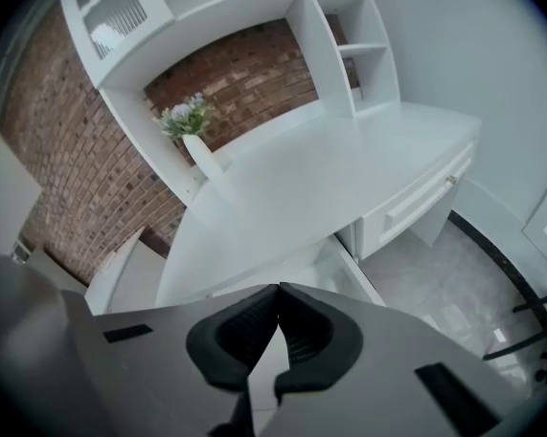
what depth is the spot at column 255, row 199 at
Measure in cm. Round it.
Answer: 31 cm
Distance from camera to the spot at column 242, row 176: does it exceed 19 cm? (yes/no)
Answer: yes
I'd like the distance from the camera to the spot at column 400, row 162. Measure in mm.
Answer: 199 mm
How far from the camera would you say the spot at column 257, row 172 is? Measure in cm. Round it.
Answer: 40 cm
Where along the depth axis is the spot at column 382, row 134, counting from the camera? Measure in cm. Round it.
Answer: 28 cm
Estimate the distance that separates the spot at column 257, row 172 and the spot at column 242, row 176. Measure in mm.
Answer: 54 mm
